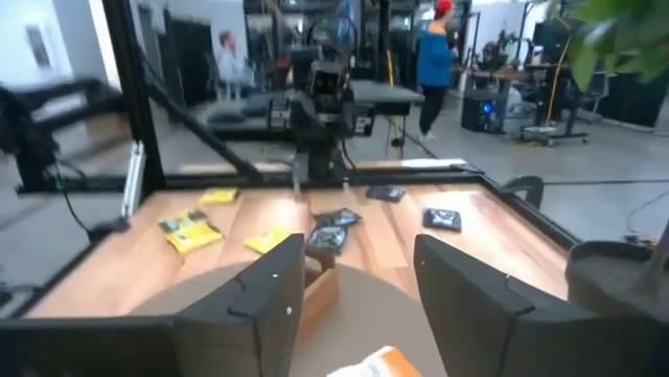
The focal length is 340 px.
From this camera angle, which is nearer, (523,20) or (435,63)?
(435,63)

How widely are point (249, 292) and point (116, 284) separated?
1.545 feet

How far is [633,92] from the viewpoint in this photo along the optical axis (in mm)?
4792

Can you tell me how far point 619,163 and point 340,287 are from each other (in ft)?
14.747

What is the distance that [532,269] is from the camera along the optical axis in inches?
18.41

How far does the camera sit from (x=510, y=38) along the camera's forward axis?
4590 millimetres

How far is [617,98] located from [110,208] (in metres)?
6.490

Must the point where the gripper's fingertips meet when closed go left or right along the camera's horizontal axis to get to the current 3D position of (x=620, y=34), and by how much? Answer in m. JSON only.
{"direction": "right", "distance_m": 0.166}

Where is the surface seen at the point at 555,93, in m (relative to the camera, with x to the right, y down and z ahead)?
(2.905, -1.252, 4.352)

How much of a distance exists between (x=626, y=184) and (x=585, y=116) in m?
2.745

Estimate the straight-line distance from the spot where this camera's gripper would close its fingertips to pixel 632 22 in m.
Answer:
0.221

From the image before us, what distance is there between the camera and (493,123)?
4779mm

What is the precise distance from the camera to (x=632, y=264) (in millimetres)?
338

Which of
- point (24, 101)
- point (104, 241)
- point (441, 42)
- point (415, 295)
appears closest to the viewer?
point (415, 295)

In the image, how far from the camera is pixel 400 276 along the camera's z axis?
45.6 cm

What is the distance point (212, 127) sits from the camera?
1.061 m

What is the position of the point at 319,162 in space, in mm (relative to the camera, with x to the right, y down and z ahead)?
(-27, -60, 739)

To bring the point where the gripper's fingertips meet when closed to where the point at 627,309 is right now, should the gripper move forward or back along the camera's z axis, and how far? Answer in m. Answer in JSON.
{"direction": "forward", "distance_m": 0.156}

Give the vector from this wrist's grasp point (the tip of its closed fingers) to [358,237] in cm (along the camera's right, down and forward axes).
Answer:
(3.3, 5.8, 44.5)

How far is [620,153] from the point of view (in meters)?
4.013

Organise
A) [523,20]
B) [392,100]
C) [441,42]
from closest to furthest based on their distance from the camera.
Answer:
1. [392,100]
2. [441,42]
3. [523,20]

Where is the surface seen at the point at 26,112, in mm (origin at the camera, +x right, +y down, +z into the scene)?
(-616, -157, 678)

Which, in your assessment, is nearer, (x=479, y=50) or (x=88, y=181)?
(x=88, y=181)

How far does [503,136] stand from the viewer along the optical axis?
15.594 ft

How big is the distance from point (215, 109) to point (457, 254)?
119.0 cm

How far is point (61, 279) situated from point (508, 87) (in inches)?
207.75

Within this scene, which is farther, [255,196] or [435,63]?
[435,63]
